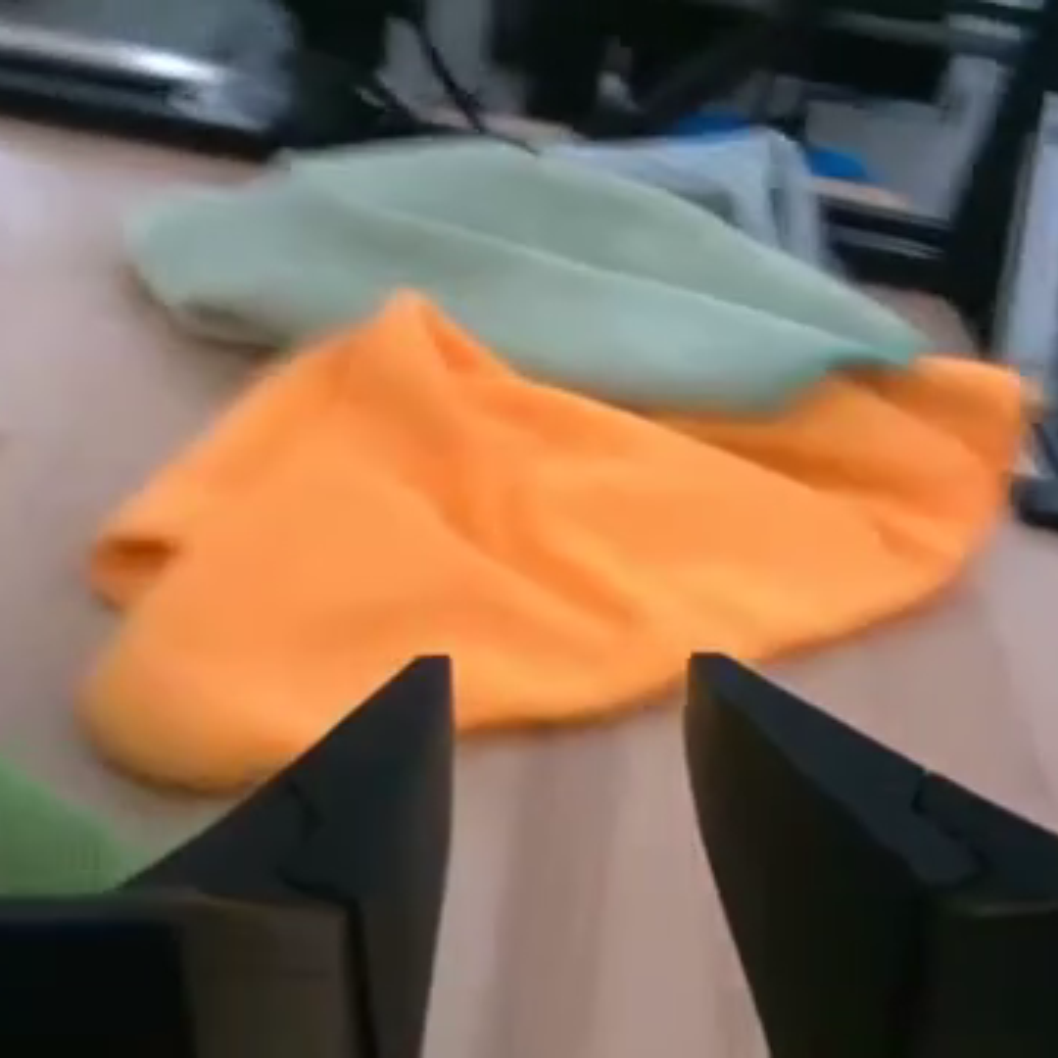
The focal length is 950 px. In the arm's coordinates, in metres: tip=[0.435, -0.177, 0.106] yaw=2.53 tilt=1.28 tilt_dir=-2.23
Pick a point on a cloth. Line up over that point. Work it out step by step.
Cloth: pixel (415, 509)
Where the gripper would land: below the image
Error right in the image ≈ -0.018 m
Error up in the image ≈ 0.163 m
Image right, in the arm's axes = (cos(yaw), sin(yaw)) = (cos(2.53), sin(2.53)) = (-0.819, 0.574)
Image up, in the arm's axes = (-sin(yaw), cos(yaw)) = (-0.574, -0.819)
Move = error right * image right + error up * image up = -0.018 * (-0.819, 0.574) + 0.163 * (-0.574, -0.819) = (-0.079, -0.144) m
New position = tip + move = (0.435, -0.177) + (-0.079, -0.144) = (0.356, -0.321) m
Distance to move = sqrt((-0.079)^2 + (-0.144)^2) = 0.164 m
Lined up to begin with (within 0.02 m)? 0.164 >= 0.02, so no
